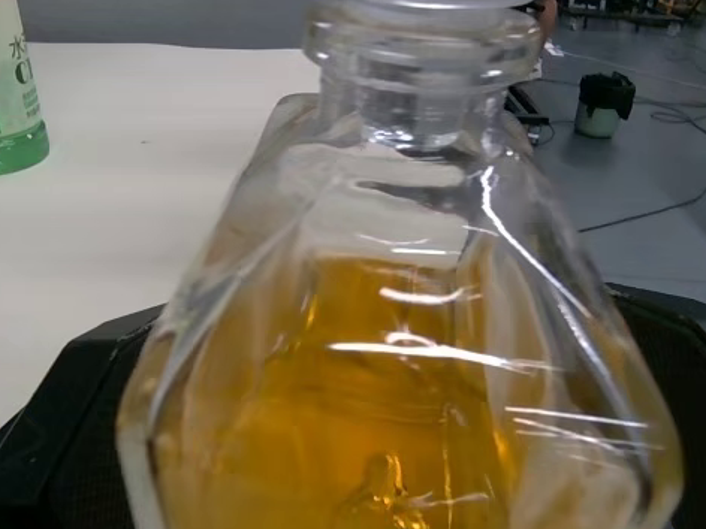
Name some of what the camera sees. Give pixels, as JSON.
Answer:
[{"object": "yellow liquid", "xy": [413, 452]}]

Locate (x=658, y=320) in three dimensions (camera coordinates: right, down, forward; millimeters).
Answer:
(39, 7, 75)

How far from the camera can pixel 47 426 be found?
0.061m

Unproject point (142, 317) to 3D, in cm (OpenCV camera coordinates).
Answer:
(-2.8, 0.7, 7.8)

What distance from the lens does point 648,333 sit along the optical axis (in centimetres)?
7.7

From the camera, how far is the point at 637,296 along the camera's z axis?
0.078 metres

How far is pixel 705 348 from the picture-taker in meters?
0.072

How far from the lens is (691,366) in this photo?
76 mm

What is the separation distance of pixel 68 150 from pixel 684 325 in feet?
1.236

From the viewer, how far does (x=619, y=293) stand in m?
0.079

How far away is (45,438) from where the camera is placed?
6.0 cm

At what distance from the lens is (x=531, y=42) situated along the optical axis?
3.03 inches
